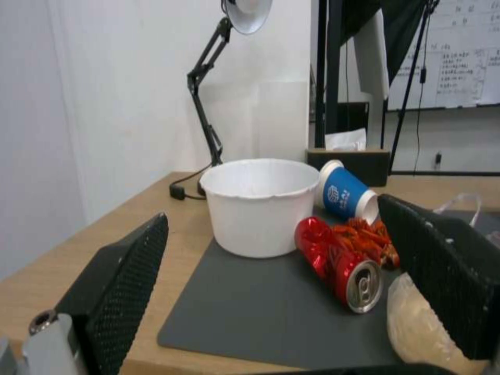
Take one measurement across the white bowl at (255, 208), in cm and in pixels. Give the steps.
Physical size ~ 17.6 cm
Opposite edges: (209, 208), (312, 208)
Apparent size = 312 - 209 = 103 px
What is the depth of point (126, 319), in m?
0.082
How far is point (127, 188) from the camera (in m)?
1.008
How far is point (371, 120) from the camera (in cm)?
261.2
